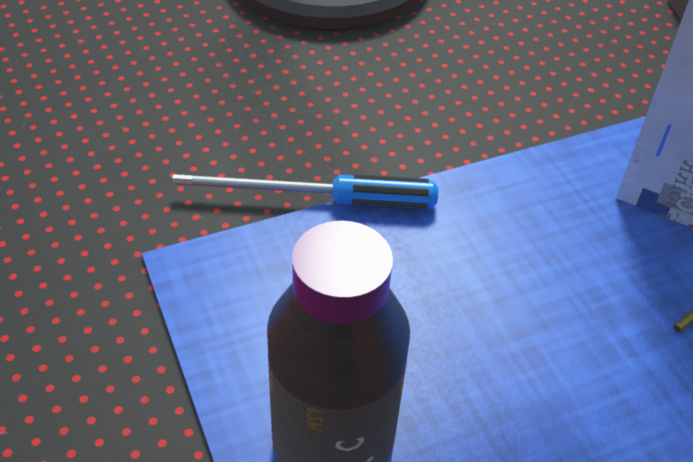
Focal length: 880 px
So how far away from us is the bottle seen at (337,350) in this picture?
A) 267 mm
B) 658 mm
C) 420 mm
A
please estimate depth for the surface at (338,432)
A) 292 mm
B) 139 mm
A
Is the separation between the screwdriver seen at (341,189) and the camera under 900 mm?
A) No
B) Yes
B
Would you say the surface at (262,421) sits under 100 mm away from the camera?
A) No
B) Yes
A
camera to the surface at (323,428) distance pls
A) 290 mm
B) 545 mm
C) 155 mm
A
please estimate depth for the surface at (362,386)
A) 109 mm
B) 69 mm
C) 274 mm
D) 173 mm
C
